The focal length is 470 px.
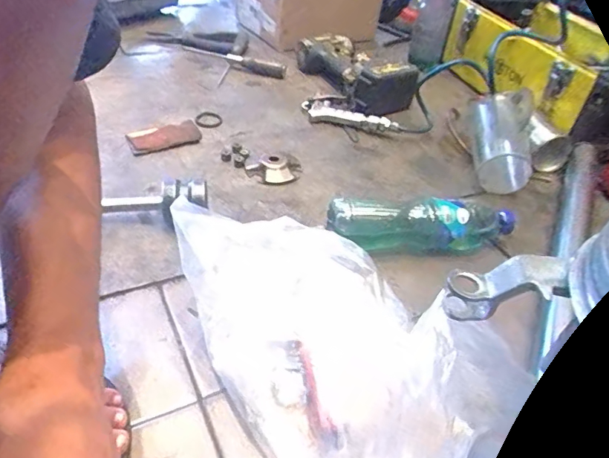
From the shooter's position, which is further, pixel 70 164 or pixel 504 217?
pixel 504 217

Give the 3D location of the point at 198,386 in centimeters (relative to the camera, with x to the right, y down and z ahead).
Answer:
(-9.3, 13.8, 41.5)

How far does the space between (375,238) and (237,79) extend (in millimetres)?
500

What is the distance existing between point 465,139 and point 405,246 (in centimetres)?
29.2

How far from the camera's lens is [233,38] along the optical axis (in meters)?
1.08

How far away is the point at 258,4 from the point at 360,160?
21.20 inches

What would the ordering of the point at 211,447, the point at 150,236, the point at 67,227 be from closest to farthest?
the point at 67,227 < the point at 211,447 < the point at 150,236

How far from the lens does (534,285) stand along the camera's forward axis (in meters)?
0.22

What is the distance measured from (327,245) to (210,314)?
131 millimetres

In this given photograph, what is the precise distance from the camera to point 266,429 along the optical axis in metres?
0.38

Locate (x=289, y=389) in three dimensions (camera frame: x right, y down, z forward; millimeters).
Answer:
(-13, 133, 393)

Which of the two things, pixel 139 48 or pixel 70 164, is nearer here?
pixel 70 164

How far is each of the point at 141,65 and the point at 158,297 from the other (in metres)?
0.62

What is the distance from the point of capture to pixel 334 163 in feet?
2.28

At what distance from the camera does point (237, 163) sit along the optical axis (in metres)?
0.68

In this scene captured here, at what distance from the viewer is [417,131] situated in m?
0.78

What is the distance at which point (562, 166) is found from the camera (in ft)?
2.40

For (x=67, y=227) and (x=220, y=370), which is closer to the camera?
(x=67, y=227)

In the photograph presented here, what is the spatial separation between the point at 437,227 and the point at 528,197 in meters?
0.23

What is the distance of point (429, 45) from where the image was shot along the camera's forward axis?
3.336ft

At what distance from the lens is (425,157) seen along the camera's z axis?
2.479 ft

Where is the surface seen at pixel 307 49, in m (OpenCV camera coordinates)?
(0.005, -0.355, 0.939)

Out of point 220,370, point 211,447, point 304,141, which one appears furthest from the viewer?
point 304,141
